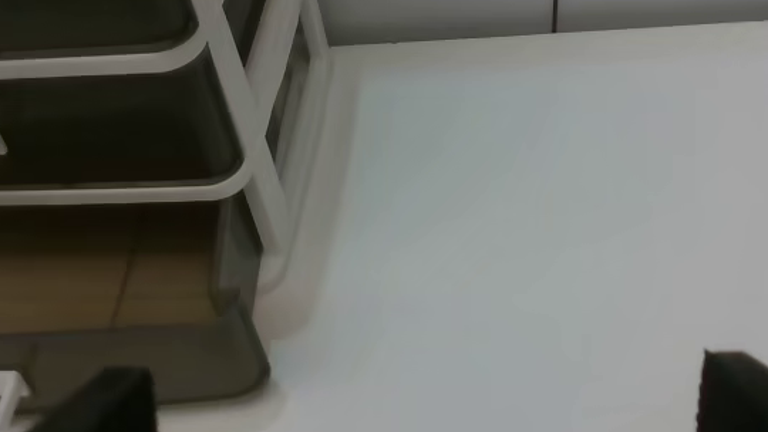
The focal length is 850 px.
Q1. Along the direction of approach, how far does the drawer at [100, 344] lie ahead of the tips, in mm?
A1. 271 mm along the approach axis.

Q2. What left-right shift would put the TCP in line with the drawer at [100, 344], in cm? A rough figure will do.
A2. Probably 15 cm to the left.

